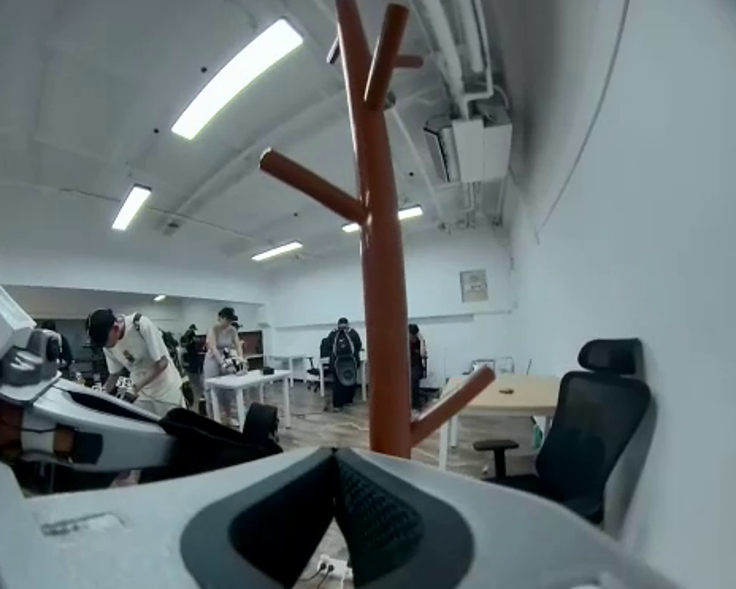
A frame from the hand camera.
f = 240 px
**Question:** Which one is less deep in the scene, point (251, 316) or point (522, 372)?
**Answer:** It's point (522, 372).

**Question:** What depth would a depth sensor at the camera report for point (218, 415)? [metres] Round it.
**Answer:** That's 2.4 meters.

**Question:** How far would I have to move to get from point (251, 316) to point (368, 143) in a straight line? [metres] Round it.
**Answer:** About 6.0 meters.

